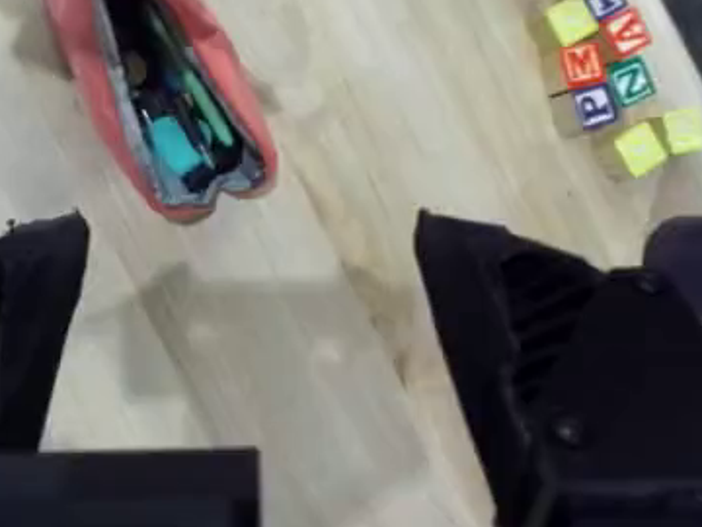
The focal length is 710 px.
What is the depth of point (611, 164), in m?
0.519
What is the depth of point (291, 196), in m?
0.506
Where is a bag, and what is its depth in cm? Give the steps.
Pixel: (158, 75)
Opposite edges: (81, 96), (224, 35)
Size in the image = sqrt((224 - 81)^2 + (96 - 35)^2) = 155 px
True size: about 9.3 cm
Distance from the camera = focal length * true size / size in the image = 710 * 9.3 / 155 = 42.6 cm
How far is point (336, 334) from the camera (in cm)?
50.3
